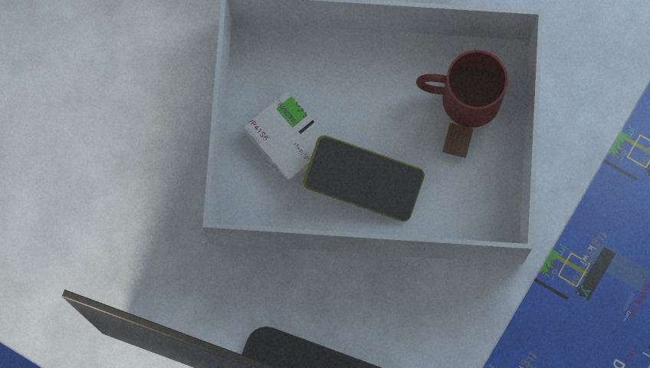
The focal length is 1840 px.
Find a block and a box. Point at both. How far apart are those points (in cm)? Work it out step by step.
Block: at (457, 140), depth ≈ 234.8 cm
Box: at (285, 136), depth ≈ 234.3 cm
Gap across the image ≈ 22.0 cm
Depth gap = 234.8 − 234.3 = 0.5 cm
Straight-line distance = √(gap across the image² + depth gap²) = √(22.0² + 0.5²) = 22.0 cm
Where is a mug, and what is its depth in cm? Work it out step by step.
Pixel: (470, 87)
Edge pixels: (450, 65), (497, 110)
Apparent span = √((497 − 450)² + (110 − 65)²) = 65 px
Physical span ≈ 8.3 cm
Distance from the camera = focal length × physical span ÷ apparent span = 1840 × 8.3 ÷ 65 = 235.0 cm
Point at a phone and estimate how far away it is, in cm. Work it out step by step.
Pixel: (363, 178)
Edge pixels: (310, 160), (417, 196)
Apparent span = √((417 − 310)² + (196 − 160)²) = 113 px
Physical span ≈ 14.7 cm
Distance from the camera = focal length × physical span ÷ apparent span = 1840 × 14.7 ÷ 113 = 239.4 cm
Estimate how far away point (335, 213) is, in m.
2.351
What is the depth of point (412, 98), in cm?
238.0
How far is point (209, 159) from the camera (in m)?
2.247
